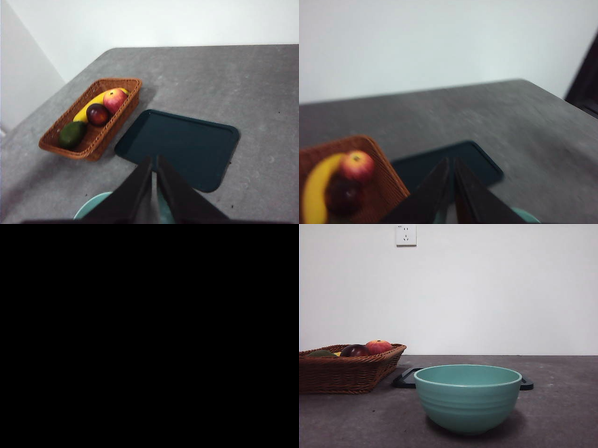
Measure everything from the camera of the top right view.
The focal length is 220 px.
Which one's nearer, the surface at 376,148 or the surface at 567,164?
The surface at 376,148, I think.
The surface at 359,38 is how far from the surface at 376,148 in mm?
Best guess: 390 mm.
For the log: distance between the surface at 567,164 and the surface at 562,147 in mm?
About 85 mm apart.
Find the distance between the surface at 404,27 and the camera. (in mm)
747 mm from the camera.
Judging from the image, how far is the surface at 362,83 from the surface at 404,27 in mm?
Roughly 245 mm.
